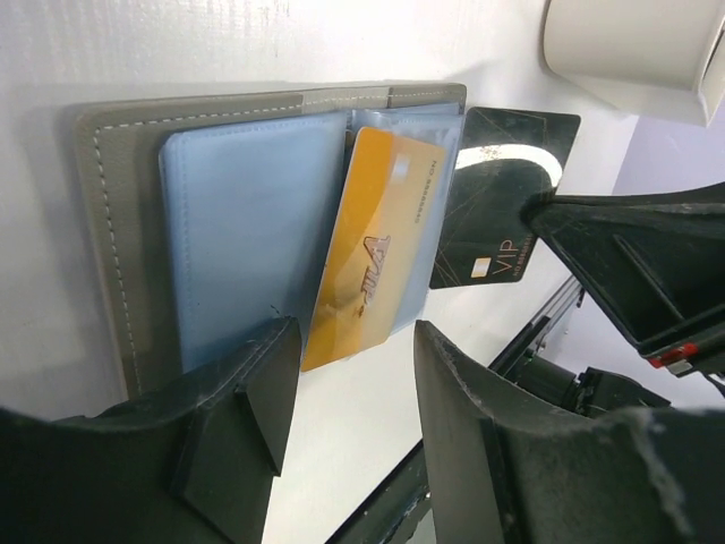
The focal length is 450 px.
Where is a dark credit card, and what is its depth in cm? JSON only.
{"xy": [514, 152], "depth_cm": 18.7}
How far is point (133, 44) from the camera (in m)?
0.089
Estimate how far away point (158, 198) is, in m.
0.104
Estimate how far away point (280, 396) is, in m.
0.128
